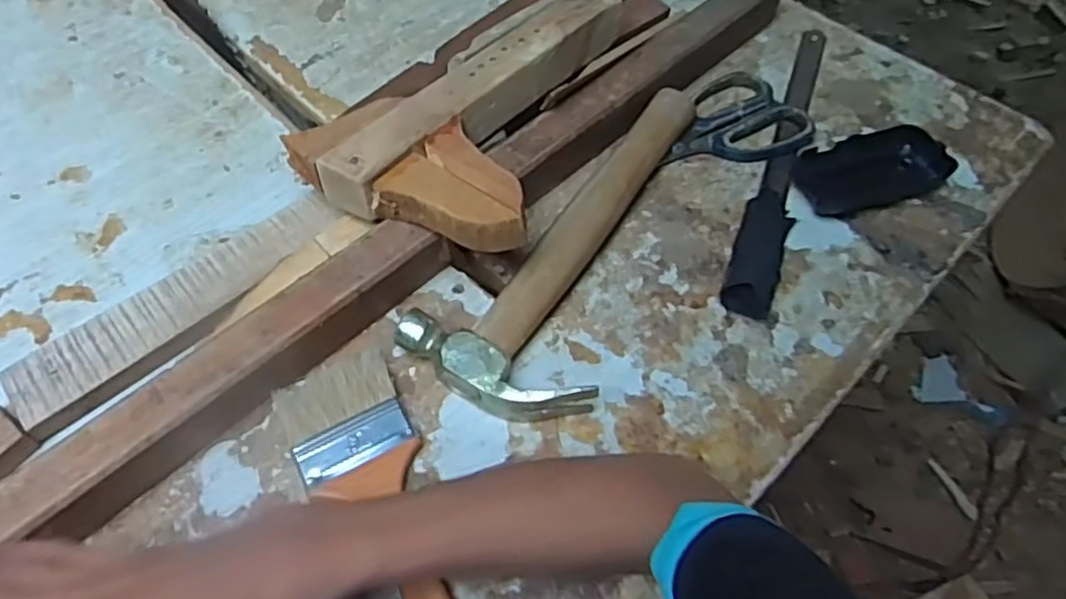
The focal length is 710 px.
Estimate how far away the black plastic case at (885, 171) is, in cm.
52.8
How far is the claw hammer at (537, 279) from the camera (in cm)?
49.3
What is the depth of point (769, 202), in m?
0.543
